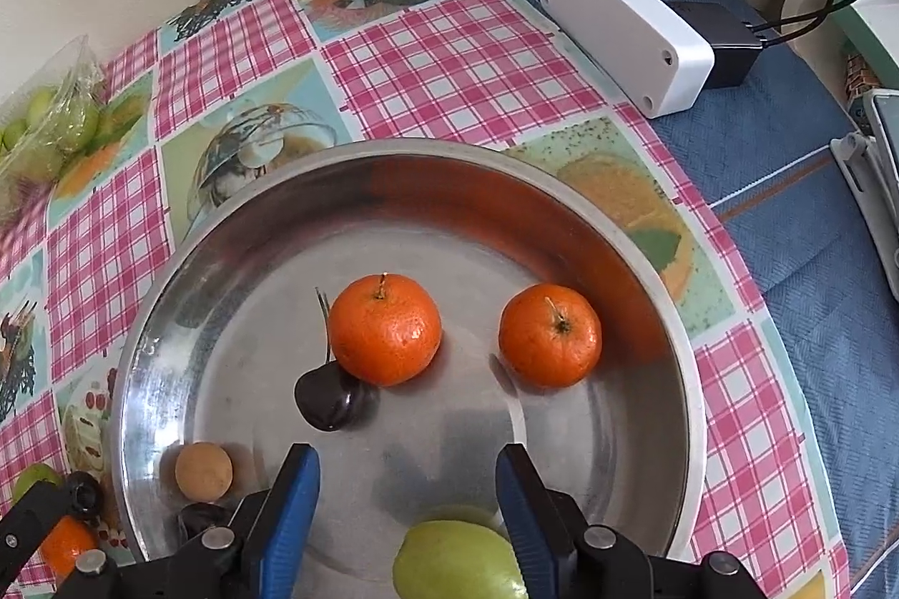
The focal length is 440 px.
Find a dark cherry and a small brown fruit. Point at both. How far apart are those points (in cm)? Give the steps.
Dark cherry: pixel (328, 399), depth ≈ 16.0 cm
Small brown fruit: pixel (203, 472), depth ≈ 16.7 cm
Offset across the image ≈ 6.7 cm
Depth offset = 16.7 − 16.0 = 0.7 cm
Total distance = √(offset across the image² + depth offset²) = √(6.7² + 0.7²) = 6.7 cm
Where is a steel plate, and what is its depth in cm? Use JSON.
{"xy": [171, 309], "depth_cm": 17.9}
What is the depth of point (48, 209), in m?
0.26
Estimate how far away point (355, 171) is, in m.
0.17
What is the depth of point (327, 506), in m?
0.17
